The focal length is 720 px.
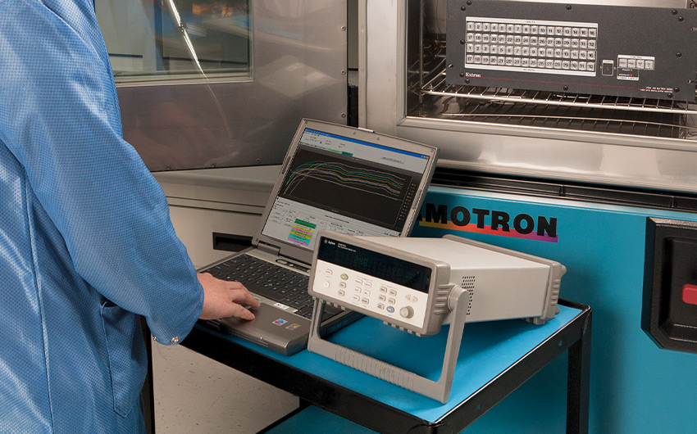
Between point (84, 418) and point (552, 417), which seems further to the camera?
point (552, 417)

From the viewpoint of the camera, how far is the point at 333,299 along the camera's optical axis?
45.4 inches

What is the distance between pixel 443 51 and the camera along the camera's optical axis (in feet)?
5.92

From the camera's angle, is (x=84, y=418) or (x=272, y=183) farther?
(x=272, y=183)

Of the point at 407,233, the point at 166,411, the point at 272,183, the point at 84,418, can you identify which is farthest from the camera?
the point at 166,411

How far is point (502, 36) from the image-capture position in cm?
146

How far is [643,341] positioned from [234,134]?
3.35ft

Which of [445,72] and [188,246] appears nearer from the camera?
[445,72]

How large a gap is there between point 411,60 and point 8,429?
43.9 inches

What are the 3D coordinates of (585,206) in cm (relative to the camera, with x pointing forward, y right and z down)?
(145, 48, -2)

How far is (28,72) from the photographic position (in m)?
0.93

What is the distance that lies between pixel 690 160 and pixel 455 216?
479 millimetres

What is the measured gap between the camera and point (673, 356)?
56.3 inches

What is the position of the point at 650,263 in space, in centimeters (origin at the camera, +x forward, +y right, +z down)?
(139, 59, 9)

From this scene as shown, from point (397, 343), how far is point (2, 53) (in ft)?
2.51

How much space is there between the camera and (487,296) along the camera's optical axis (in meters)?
1.16

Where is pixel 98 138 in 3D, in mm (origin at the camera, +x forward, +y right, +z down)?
(985, -344, -108)

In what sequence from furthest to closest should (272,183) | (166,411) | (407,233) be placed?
(166,411) → (272,183) → (407,233)

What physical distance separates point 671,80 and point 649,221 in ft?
0.88

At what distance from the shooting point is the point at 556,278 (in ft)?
4.21

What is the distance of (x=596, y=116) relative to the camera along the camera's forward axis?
1636 mm

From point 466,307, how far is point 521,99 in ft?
2.12

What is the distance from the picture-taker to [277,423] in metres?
2.04
